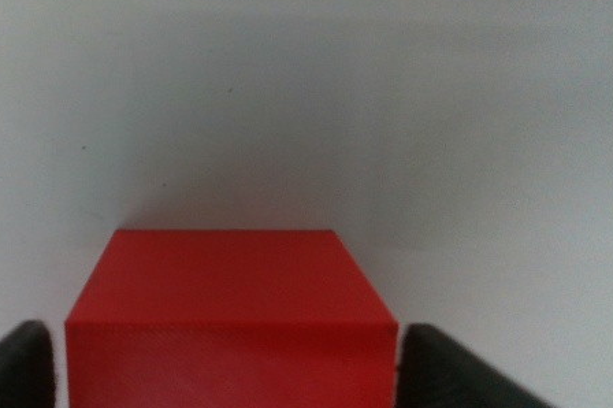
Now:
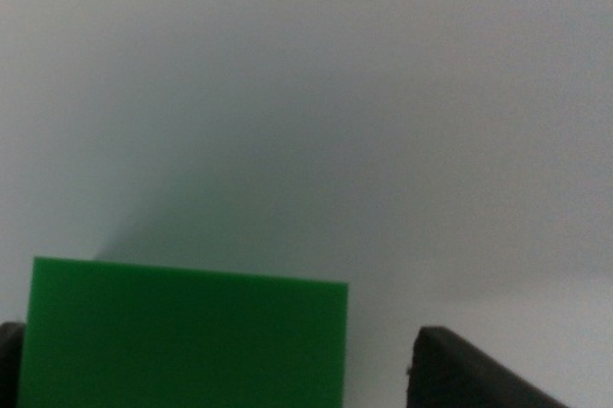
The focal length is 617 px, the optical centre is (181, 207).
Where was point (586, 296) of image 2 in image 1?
out of view
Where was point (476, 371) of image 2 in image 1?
on the gripper
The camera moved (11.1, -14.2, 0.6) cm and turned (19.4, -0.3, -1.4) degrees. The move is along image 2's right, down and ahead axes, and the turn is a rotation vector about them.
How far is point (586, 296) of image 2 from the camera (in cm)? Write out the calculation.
In image 1: out of view, so can't triangulate
Depth ≈ 14.5 cm
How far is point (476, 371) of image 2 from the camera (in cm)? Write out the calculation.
In image 1: it moves with the camera, so can't triangulate
Depth ≈ 9.6 cm
